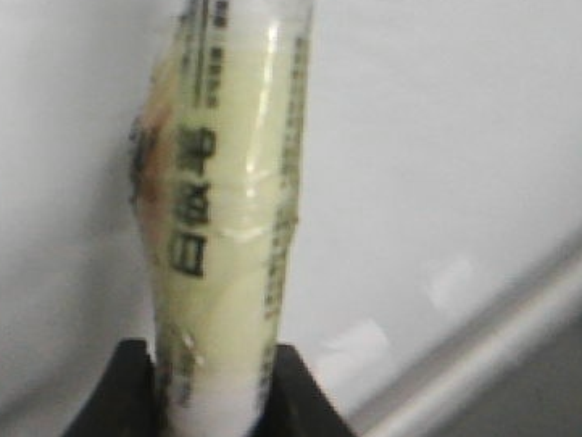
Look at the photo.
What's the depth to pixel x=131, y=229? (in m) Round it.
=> 0.15 meters
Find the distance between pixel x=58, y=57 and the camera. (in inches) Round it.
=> 5 inches
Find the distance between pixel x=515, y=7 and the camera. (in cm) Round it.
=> 17 centimeters
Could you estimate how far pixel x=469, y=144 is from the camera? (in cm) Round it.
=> 18 centimeters
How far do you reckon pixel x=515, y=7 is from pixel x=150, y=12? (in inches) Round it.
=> 3 inches
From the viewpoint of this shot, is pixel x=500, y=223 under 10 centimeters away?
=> no
